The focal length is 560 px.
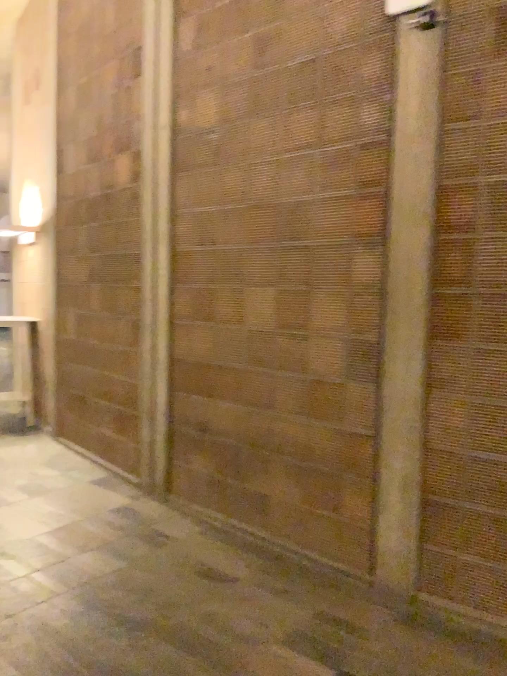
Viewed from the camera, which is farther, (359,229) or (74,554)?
(74,554)

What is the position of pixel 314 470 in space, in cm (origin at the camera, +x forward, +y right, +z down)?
(321, 34, 76)

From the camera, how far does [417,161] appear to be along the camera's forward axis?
2695 millimetres

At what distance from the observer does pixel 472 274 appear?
2.60 meters

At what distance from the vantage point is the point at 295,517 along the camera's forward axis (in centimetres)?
331

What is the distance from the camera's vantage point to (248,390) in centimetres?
351

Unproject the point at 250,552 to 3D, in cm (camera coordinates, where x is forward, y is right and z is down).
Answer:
(331, -2, 127)

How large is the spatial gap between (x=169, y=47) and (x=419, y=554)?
11.7 feet

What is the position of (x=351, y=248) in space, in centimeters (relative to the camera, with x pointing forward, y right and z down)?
(298, 51, -46)

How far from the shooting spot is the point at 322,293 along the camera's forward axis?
3111 millimetres

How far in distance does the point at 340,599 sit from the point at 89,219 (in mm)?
3713

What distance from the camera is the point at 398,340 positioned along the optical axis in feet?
9.19

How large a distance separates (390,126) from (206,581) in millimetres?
2505

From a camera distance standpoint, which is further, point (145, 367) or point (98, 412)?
point (98, 412)

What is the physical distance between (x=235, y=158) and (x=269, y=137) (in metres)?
0.29

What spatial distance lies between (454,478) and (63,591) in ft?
6.57

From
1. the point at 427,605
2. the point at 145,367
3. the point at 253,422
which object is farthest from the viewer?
the point at 145,367

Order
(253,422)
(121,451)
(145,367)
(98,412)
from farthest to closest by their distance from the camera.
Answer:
(98,412) > (121,451) > (145,367) > (253,422)

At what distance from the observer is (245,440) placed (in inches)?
140

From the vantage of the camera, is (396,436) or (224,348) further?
(224,348)

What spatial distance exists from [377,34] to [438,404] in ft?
6.09

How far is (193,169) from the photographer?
3768mm

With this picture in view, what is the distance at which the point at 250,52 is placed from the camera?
134 inches
